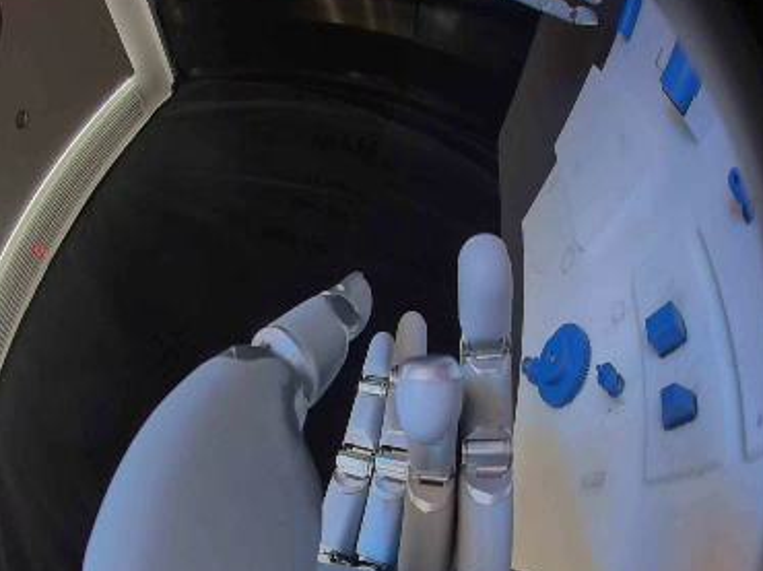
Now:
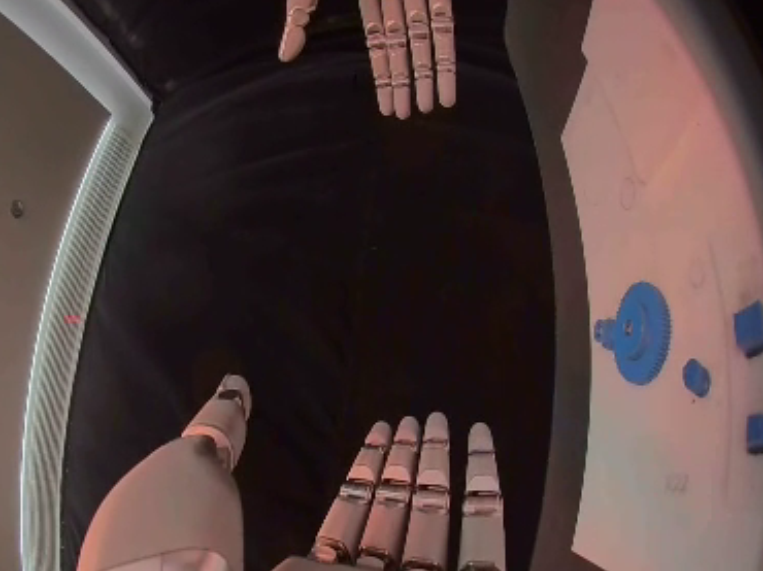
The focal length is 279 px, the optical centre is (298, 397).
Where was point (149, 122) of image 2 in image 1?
[166, 97]
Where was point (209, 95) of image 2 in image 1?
[228, 98]
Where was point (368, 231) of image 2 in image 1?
[337, 268]
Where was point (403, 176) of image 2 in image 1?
[379, 231]
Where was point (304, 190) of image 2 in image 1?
[289, 213]
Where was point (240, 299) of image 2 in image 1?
[206, 289]
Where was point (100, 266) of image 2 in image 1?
[80, 212]
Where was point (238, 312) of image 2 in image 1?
[201, 299]
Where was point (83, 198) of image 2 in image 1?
[85, 140]
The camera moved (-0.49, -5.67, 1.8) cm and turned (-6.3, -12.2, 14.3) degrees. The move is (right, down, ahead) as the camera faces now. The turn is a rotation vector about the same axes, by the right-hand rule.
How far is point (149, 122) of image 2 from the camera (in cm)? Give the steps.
Same point in image 1: (166, 97)
Lens distortion: too large to triangulate
Depth ~ 113.0 cm
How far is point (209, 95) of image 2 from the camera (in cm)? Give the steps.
Same point in image 1: (228, 98)
Lens distortion: too large to triangulate
Depth ~ 91.1 cm
